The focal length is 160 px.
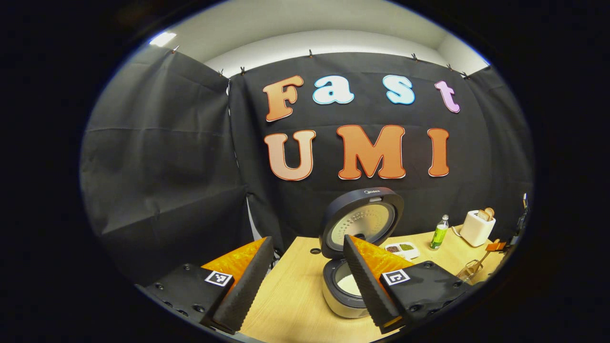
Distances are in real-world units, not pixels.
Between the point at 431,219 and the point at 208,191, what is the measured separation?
4.327 feet

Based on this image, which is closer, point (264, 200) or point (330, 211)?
point (330, 211)

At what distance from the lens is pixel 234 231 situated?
2.764 feet

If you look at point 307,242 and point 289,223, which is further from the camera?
point 289,223

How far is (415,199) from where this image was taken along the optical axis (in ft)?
2.268

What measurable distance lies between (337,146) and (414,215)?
653mm

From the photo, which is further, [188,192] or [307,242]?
[307,242]

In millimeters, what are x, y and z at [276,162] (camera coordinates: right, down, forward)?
(-178, -78, 912)

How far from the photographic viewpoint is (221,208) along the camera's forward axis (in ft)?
2.486

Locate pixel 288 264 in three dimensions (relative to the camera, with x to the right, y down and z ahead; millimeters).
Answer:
(-81, 482, 589)

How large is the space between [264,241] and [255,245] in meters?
0.014

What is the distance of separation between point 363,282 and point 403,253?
0.696 metres

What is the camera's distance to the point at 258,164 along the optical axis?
97.5 cm

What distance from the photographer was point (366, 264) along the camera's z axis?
0.087m

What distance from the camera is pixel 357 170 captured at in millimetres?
766

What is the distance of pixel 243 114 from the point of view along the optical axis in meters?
0.931

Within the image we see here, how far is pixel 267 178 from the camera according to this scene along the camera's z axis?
99.3 cm

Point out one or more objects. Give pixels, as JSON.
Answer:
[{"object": "rice cooker", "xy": [340, 290]}, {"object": "wooden table", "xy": [291, 295]}, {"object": "white toaster", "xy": [477, 227]}, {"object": "wire chopstick holder", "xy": [469, 270]}, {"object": "green bottle", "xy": [439, 232]}]
